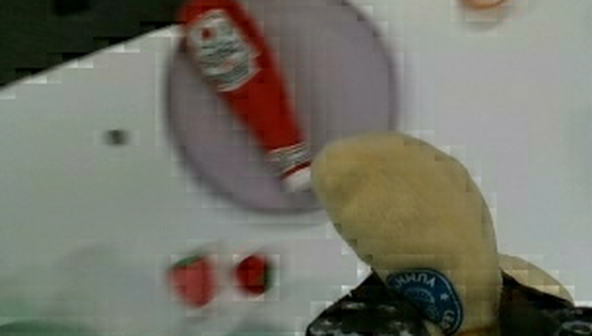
1. what is distance between pixel (449, 290) and pixel (474, 311)
Measure in mm.
~8 millimeters
2. Pixel (474, 311) is less than 240 millimeters from camera, true? (yes/no)
yes
3. Which is at a greater distance from the camera, pixel (517, 298) or pixel (414, 315)?
pixel (517, 298)
4. Checking: how far is pixel (449, 290) from my camera right now in mm?
~154 millimeters
5. I'd like the distance from the camera to pixel (530, 303). Measure in mm.
~141 millimeters
6. Depth estimate for pixel (439, 255), please. Measure in mm.
~156 millimeters
7. What's the camera depth reading for pixel (389, 185) in mm?
~161 millimeters
